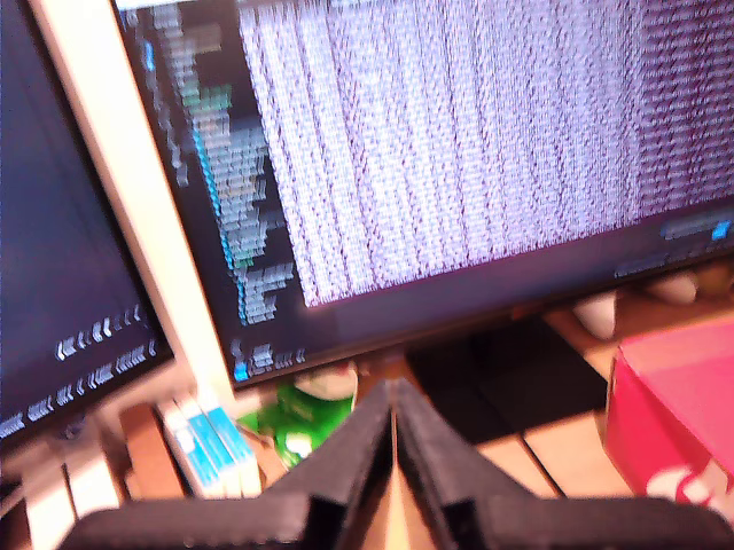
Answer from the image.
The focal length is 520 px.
real distance the spot at (x=259, y=484) to the spot at (x=195, y=352)	15.3 cm
distance camera to the spot at (x=284, y=199)	41.2 cm
pixel of the red shoebox	(x=676, y=424)
